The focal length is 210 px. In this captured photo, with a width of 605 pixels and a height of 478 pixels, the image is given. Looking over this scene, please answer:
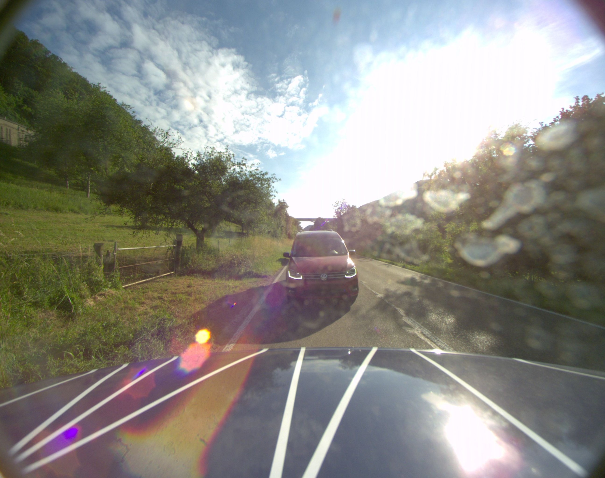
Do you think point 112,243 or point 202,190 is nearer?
point 202,190

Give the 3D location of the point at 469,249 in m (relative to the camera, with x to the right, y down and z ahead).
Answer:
(9.03, 0.42, 11.56)

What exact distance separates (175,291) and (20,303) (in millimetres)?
3211

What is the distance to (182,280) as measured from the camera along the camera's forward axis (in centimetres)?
827

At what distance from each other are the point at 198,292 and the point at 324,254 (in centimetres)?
415

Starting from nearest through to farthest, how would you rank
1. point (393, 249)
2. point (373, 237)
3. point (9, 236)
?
point (9, 236)
point (393, 249)
point (373, 237)

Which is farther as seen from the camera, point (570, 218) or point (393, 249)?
point (393, 249)

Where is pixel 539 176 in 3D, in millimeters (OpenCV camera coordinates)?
(8711, -2396, 7845)

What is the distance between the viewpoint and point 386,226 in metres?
21.8

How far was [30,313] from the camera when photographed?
3.43 metres

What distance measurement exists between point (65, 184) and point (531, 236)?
69.6m

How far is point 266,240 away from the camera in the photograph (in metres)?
26.7

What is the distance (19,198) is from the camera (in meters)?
19.3

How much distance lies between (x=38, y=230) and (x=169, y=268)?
540 inches

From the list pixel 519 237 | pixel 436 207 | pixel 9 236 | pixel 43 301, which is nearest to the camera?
pixel 43 301

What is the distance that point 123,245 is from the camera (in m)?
14.4

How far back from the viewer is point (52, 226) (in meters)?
16.0

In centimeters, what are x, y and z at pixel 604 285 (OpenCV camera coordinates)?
(976, 143, 688)

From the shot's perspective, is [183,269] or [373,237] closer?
[183,269]

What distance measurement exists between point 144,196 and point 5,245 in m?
6.01

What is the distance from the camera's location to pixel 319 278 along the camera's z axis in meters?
4.61

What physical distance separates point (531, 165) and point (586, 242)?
386 cm

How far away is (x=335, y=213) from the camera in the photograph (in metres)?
58.4
